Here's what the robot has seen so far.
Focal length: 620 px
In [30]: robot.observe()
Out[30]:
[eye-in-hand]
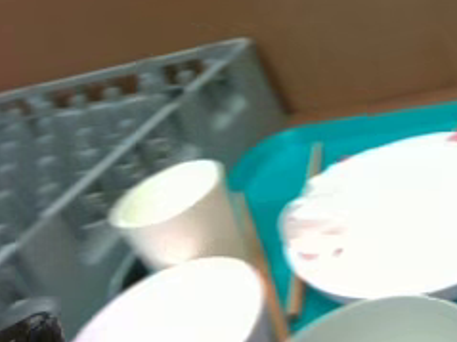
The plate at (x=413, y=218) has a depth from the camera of 432 millimeters.
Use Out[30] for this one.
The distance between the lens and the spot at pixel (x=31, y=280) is 431 millimeters.
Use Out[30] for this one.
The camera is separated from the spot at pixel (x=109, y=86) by 808 millimeters.
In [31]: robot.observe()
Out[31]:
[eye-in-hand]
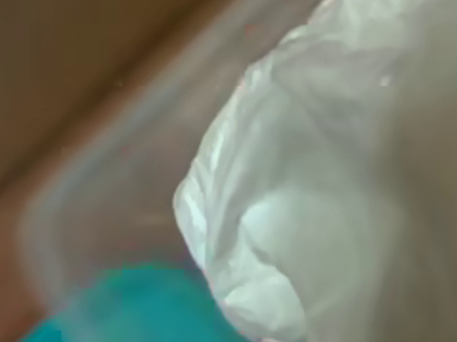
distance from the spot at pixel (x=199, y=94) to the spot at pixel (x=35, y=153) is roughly 89 millimeters
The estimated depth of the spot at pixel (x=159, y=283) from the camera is 308 millimeters.
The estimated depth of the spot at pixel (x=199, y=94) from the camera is 324 millimeters.
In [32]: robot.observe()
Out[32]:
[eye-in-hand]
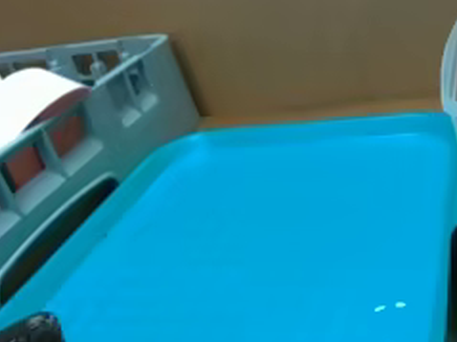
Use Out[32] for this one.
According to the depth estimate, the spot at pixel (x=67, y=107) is 536 millimeters from the camera.
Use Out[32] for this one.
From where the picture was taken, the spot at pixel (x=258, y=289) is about 415 millimeters away.
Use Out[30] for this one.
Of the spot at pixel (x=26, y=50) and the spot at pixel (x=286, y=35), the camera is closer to the spot at pixel (x=286, y=35).
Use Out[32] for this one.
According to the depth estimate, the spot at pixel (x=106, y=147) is 568 millimeters from the camera.
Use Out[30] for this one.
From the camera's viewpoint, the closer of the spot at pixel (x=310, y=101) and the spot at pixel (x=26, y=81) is the spot at pixel (x=310, y=101).
